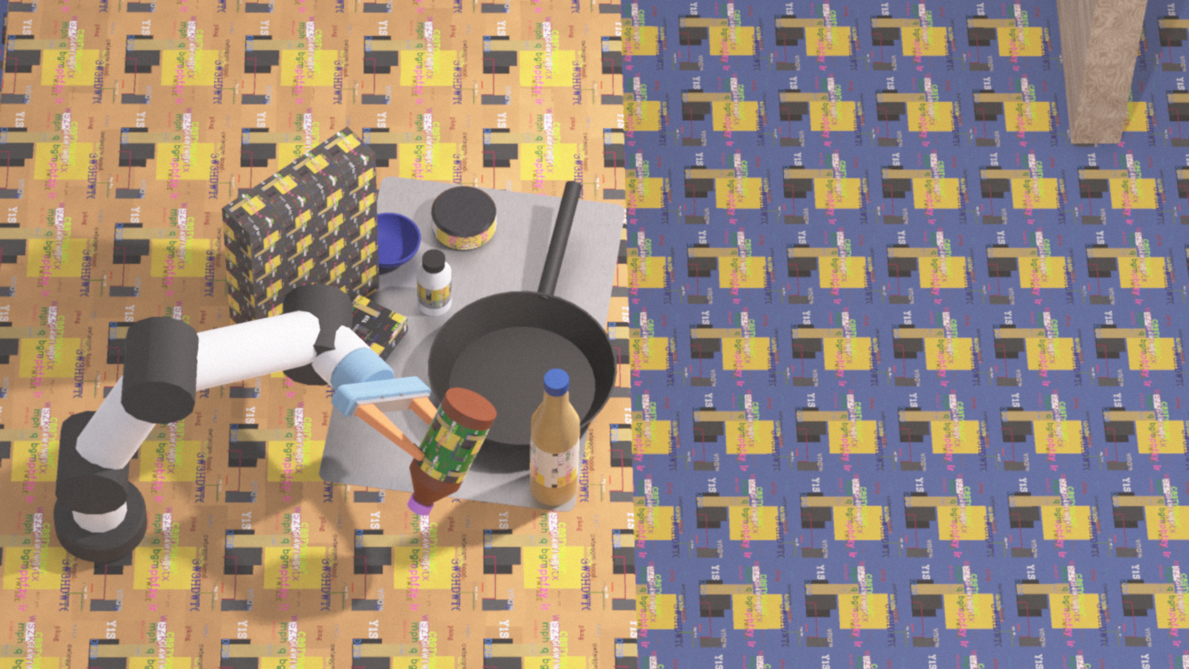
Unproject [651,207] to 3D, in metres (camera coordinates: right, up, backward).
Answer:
(0.091, 0.201, -6.916)

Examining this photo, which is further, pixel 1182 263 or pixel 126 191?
pixel 1182 263

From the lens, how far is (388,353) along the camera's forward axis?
557.3 cm

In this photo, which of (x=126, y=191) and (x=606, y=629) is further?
(x=126, y=191)

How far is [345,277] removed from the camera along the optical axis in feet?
18.248

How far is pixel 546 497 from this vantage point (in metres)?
5.438

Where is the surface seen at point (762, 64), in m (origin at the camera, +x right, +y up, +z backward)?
(0.273, 0.438, -7.095)

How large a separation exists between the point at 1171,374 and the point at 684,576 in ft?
2.782

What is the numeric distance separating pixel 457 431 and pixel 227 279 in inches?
16.62

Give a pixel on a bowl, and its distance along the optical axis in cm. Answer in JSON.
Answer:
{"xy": [397, 239], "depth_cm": 568.5}

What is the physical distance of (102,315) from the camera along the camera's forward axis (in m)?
5.608

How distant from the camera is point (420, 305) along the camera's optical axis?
18.416ft

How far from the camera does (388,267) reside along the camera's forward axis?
563.9cm

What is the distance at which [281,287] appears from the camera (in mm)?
5468

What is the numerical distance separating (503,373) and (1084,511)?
1.356 meters

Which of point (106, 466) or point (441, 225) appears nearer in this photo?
point (106, 466)

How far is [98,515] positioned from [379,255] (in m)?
0.566

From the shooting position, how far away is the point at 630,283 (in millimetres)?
6827
